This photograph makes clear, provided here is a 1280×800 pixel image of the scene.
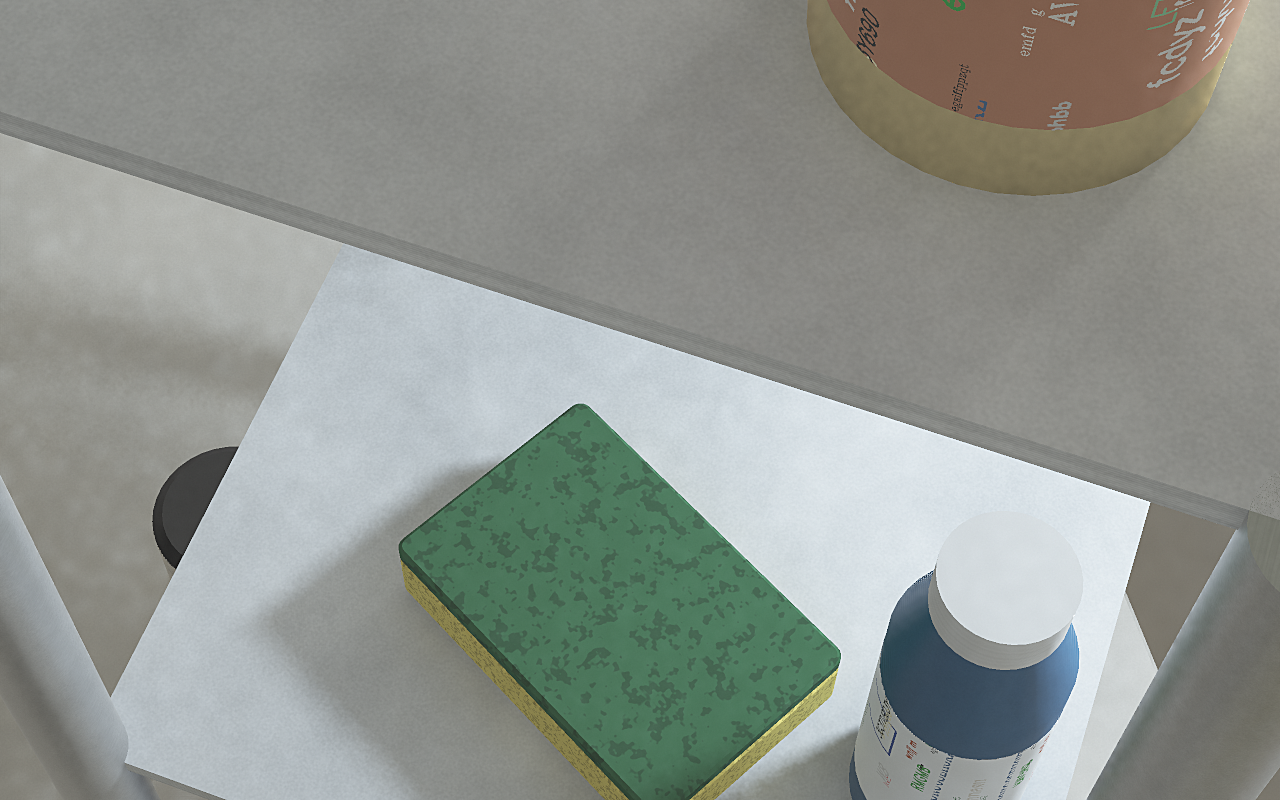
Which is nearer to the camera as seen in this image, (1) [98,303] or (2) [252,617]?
(2) [252,617]

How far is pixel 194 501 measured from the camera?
78.3cm

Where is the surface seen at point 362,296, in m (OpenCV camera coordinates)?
(-0.077, -0.029, 0.636)

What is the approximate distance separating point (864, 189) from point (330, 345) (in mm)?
342

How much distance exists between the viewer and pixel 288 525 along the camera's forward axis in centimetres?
60.1

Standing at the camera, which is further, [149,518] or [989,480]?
[149,518]

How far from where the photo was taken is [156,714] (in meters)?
0.575

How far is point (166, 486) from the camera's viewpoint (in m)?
0.788

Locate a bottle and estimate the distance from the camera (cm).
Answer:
[973,667], 47.2 cm

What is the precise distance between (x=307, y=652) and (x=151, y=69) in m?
0.291

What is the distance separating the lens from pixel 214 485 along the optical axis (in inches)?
30.96

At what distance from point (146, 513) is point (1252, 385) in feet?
2.288

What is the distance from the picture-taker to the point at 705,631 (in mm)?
561

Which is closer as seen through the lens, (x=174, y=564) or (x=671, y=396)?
(x=671, y=396)

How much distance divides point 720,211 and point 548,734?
11.27 inches

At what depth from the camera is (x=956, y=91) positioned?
29.1 cm

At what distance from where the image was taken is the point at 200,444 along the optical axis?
94.6 cm

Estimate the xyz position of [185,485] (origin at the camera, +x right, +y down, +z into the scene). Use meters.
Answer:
(-0.157, 0.029, 0.786)
